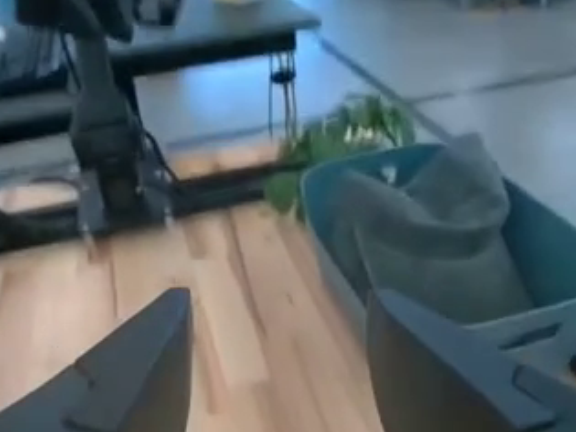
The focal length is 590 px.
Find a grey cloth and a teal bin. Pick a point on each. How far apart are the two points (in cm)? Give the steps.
Grey cloth: at (419, 246), depth ~ 50.6 cm
Teal bin: at (565, 264), depth ~ 50.1 cm
Offset in the image plane ~ 12.5 cm
Depth offset = 50.6 - 50.1 = 0.5 cm
Distance = sqrt(offset in the image plane**2 + depth offset**2) = sqrt(12.5**2 + 0.5**2) = 12.5 cm
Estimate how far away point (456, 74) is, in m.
3.364
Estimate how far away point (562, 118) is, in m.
2.791
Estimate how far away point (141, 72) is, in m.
1.021
